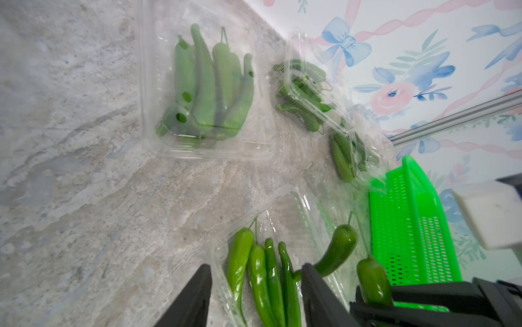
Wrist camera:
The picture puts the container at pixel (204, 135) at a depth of 18.8 cm.
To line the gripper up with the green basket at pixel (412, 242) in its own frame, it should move 28.8 cm right and 18.0 cm down.
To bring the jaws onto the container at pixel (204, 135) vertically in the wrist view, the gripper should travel 3.0 cm up.
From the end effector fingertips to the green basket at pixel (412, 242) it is 38.4 cm.
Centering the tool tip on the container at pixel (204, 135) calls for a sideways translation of 5.4 cm left.
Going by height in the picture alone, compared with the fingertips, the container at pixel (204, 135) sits higher.
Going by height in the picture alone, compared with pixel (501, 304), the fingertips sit higher.
